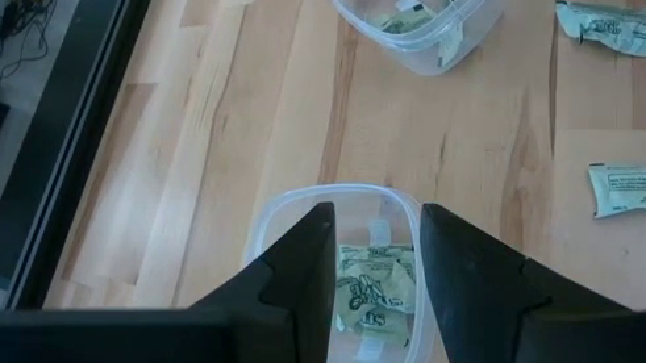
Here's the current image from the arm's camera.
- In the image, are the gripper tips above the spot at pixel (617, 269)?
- Yep.
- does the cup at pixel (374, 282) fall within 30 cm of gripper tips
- Yep.
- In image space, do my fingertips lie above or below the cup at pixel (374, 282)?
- Above.
